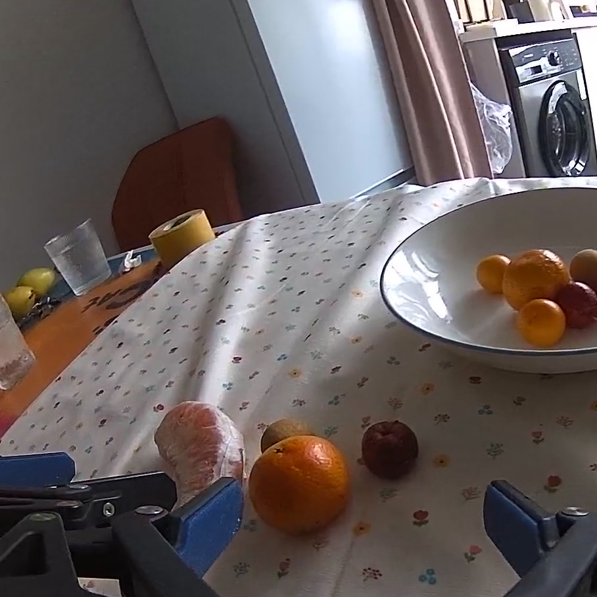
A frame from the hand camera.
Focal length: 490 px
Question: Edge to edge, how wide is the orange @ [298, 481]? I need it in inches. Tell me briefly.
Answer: 1.7 inches, roughly.

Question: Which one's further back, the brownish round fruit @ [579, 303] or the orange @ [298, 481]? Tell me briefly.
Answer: The brownish round fruit, by depth.

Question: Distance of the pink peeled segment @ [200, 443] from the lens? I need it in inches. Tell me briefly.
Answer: Approximately 9.7 inches.

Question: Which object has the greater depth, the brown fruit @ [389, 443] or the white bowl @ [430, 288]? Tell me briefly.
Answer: The white bowl is the more distant one.

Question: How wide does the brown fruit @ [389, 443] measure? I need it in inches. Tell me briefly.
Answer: About 1.0 inches across.

